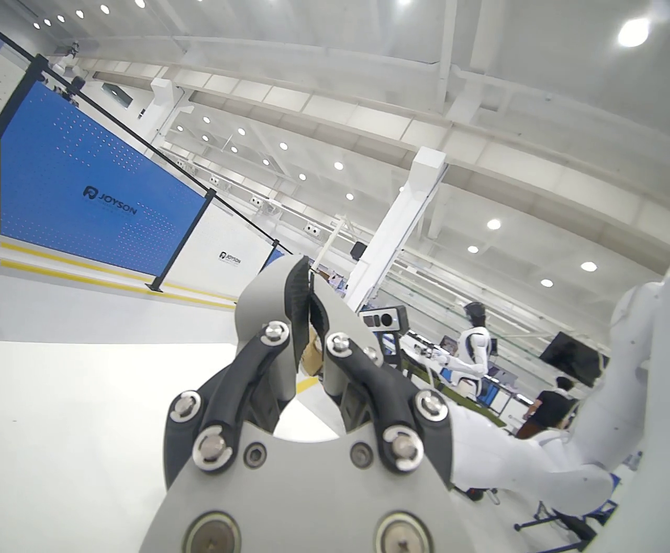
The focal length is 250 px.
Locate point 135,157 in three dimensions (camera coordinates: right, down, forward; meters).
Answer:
(-1.319, -0.888, 1.751)

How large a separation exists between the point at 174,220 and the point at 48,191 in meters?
0.899

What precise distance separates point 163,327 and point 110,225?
2.861 feet

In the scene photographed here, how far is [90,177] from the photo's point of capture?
5.193 feet

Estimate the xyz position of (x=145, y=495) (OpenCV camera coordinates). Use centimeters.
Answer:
(-20.0, 25.3, 27.0)

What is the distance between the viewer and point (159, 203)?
2069mm

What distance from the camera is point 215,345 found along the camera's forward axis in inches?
28.36

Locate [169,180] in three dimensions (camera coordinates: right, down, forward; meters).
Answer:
(-1.232, -0.821, 2.042)

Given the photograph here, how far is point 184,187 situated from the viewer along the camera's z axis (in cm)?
217.8

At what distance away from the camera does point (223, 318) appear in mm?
2816

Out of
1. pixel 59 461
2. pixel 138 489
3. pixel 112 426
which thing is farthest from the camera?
pixel 112 426

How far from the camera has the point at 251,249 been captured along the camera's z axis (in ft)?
10.972

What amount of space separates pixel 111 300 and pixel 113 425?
1846 millimetres

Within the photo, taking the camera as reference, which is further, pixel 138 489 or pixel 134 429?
pixel 134 429

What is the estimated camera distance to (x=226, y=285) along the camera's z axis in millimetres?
3330

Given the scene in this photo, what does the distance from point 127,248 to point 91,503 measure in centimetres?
230.6

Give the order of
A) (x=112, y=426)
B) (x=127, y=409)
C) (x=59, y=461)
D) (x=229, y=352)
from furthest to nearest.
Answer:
(x=229, y=352) > (x=127, y=409) > (x=112, y=426) > (x=59, y=461)

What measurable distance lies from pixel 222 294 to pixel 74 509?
3.301m

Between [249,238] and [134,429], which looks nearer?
[134,429]

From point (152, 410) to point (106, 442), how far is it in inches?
3.71

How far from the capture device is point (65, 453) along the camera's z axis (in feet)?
0.830

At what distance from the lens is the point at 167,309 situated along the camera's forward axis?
2.167 meters
